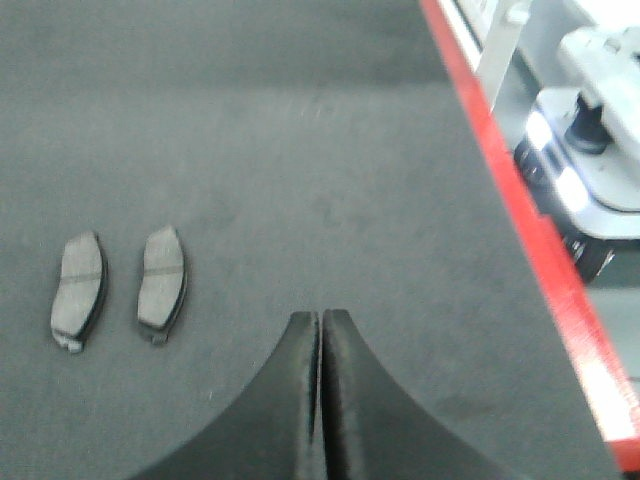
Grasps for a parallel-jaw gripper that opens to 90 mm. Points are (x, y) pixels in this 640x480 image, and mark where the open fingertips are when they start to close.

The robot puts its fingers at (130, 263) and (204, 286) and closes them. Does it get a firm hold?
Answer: Yes

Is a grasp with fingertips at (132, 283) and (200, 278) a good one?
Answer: Yes

